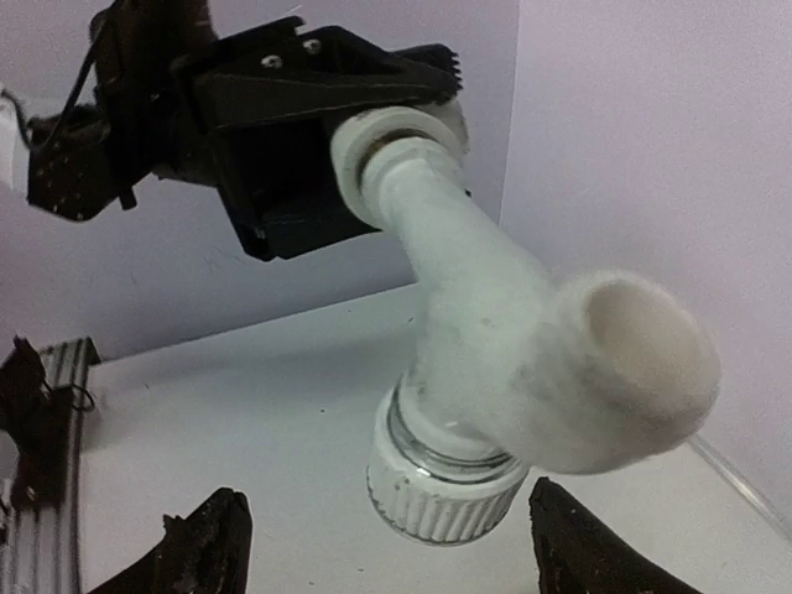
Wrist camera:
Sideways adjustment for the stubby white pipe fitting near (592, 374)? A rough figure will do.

Estimate: 2 centimetres right.

